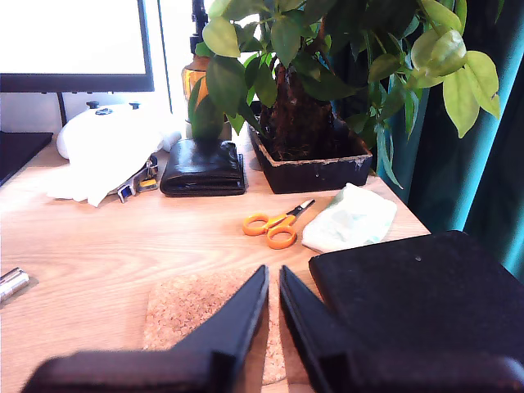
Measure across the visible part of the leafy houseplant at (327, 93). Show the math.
True span ≈ 33.0 cm
Edge pixels: (191, 93), (496, 93)
Span in the image = 496 - 191 = 305 px
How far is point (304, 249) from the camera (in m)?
0.347
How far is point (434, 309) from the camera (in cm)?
25.3
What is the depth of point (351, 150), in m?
0.468
